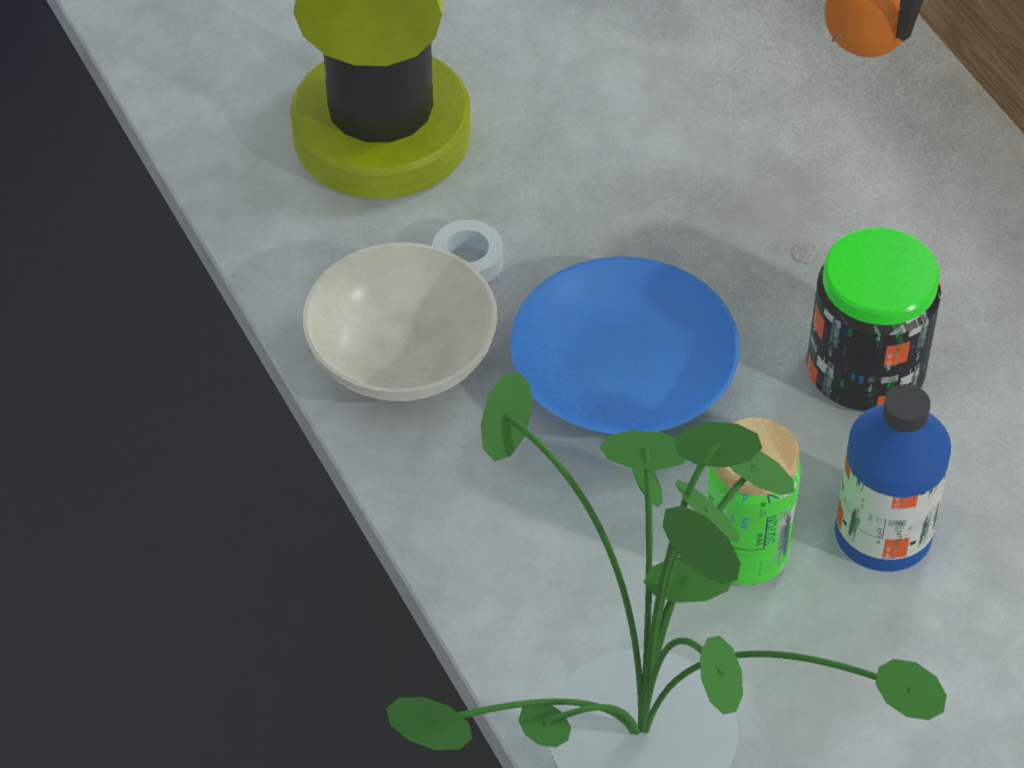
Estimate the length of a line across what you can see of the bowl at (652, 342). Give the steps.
Actual size ≈ 16.4 cm
Edges: (511, 352), (738, 337)
Size in pixels = √((738 − 511)² + (352 − 337)²) = 227 px
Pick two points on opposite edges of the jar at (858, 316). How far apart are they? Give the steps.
Actual size ≈ 8.5 cm
Edges: (813, 309), (934, 329)
Size in pixels = √((934 − 813)² + (329 − 309)²) = 123 px
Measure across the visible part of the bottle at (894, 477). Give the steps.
Actual size ≈ 6.6 cm
Edges: (844, 469), (943, 485)
Size in pixels = √((943 − 844)² + (485 − 469)²) = 100 px
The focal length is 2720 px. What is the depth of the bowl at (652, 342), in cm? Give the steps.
Depth = focal length × actual size / size in pixels = 2720 × 16.4 / 227 = 196.5 cm
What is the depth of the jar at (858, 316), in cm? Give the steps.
Depth = focal length × actual size / size in pixels = 2720 × 8.5 / 123 = 188.0 cm
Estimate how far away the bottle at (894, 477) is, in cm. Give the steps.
Depth = focal length × actual size / size in pixels = 2720 × 6.6 / 100 = 179.5 cm
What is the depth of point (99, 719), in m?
2.587
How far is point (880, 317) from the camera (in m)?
1.869
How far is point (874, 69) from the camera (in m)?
2.167
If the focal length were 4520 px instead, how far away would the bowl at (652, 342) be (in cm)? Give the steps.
Depth = focal length × actual size / size in pixels = 4520 × 16.4 / 227 = 326.6 cm
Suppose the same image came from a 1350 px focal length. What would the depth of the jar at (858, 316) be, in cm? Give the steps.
Depth = focal length × actual size / size in pixels = 1350 × 8.5 / 123 = 93.3 cm
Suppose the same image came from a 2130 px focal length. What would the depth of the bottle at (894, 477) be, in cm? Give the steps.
Depth = focal length × actual size / size in pixels = 2130 × 6.6 / 100 = 140.6 cm
